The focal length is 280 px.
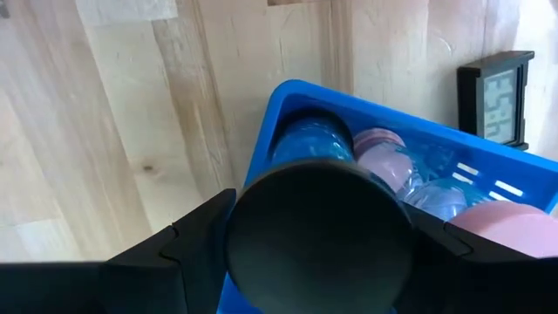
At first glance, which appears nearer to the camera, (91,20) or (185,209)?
(91,20)

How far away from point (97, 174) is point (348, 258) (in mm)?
147

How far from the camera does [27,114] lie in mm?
141

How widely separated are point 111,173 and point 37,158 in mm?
36

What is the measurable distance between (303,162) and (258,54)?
0.325 ft

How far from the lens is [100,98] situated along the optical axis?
0.473 ft

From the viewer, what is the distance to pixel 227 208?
87 mm

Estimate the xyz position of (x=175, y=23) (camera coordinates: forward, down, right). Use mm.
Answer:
(138, -64, -50)

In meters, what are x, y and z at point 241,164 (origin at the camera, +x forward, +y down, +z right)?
(0.168, 0.006, -0.021)

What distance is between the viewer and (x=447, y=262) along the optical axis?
0.203 feet

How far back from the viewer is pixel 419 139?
0.17 m

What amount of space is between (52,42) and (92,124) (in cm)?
4.1

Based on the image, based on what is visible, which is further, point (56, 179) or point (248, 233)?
point (56, 179)

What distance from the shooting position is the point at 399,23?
15.4cm

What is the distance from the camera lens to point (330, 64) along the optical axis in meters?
0.16

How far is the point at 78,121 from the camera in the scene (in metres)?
0.15

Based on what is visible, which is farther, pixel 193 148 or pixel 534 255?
pixel 193 148
